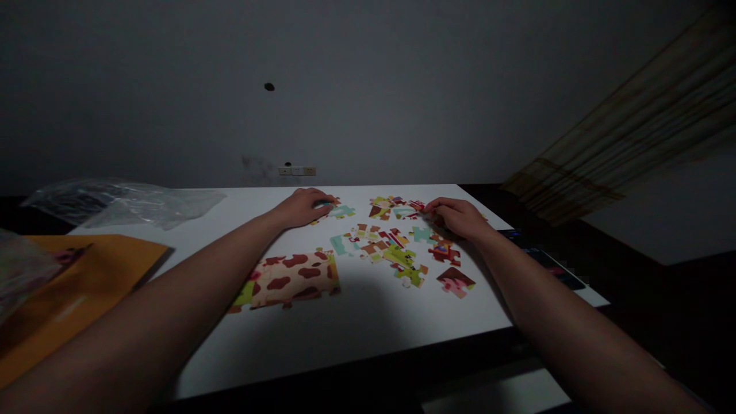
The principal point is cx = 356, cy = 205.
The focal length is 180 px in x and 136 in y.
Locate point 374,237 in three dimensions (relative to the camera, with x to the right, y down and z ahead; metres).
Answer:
(0.037, 0.089, 0.367)

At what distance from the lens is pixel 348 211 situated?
427 millimetres

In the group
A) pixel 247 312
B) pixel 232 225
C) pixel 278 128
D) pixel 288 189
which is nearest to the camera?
pixel 247 312

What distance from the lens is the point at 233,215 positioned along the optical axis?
386 mm

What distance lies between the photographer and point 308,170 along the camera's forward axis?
1300 millimetres

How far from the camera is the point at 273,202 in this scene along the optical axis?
0.440 metres

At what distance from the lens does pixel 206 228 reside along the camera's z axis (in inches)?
13.86

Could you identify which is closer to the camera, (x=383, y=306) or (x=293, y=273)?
(x=383, y=306)

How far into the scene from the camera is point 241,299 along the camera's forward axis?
250mm

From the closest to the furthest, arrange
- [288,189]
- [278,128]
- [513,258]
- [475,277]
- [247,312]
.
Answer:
[247,312] < [513,258] < [475,277] < [288,189] < [278,128]

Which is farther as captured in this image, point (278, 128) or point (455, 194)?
point (278, 128)

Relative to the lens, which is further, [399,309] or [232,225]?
[232,225]

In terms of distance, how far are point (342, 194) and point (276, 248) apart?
0.799ft

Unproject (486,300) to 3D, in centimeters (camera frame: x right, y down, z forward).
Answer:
(20.5, 20.0, 27.9)

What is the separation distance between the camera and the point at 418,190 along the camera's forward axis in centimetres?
54.9

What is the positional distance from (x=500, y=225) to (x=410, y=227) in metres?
0.235

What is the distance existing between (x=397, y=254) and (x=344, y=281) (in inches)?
4.53

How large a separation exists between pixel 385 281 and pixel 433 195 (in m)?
0.355

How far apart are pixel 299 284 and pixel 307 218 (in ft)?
0.515

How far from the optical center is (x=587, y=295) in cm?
29.7

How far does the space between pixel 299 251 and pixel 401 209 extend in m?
0.271

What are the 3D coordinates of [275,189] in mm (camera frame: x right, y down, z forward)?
(-224, -54, 490)

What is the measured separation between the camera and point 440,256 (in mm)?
341
